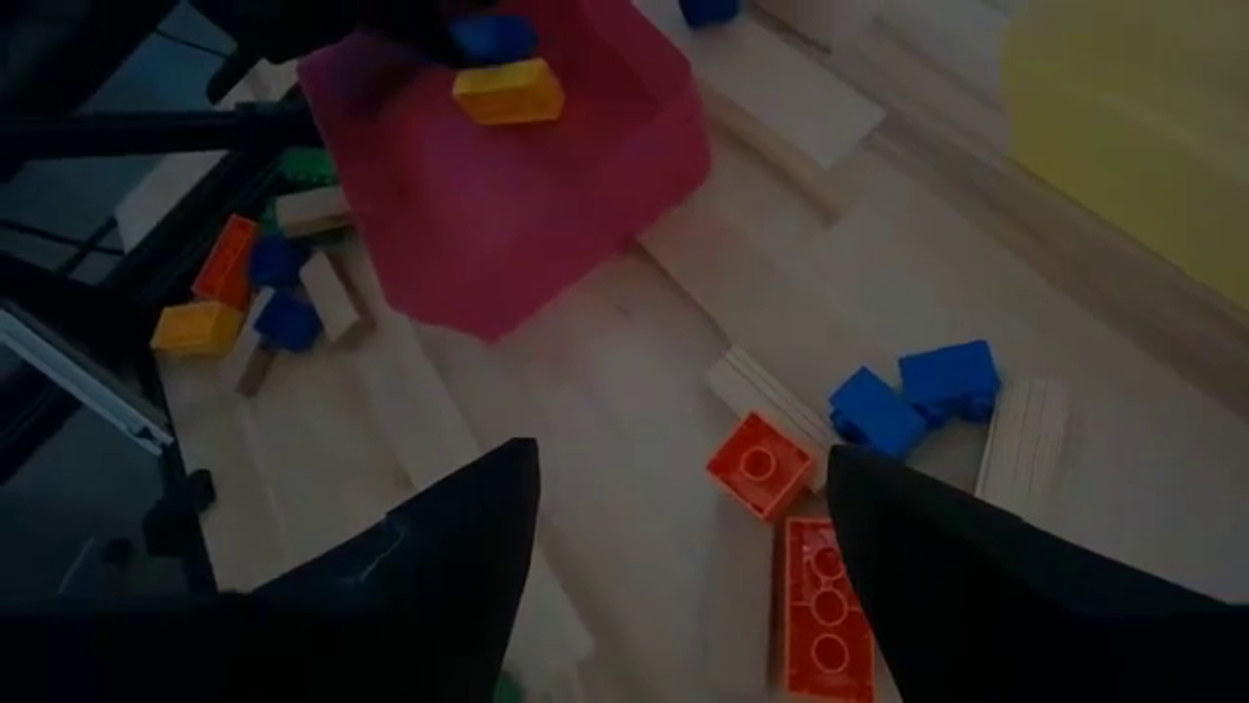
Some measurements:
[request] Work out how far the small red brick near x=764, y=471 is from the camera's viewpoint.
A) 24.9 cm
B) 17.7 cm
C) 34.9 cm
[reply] A
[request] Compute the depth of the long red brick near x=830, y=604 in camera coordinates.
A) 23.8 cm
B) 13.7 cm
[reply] A
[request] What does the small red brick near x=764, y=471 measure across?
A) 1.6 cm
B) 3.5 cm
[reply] B
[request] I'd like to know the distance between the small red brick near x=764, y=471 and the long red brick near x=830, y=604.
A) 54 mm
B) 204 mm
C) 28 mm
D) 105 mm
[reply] A
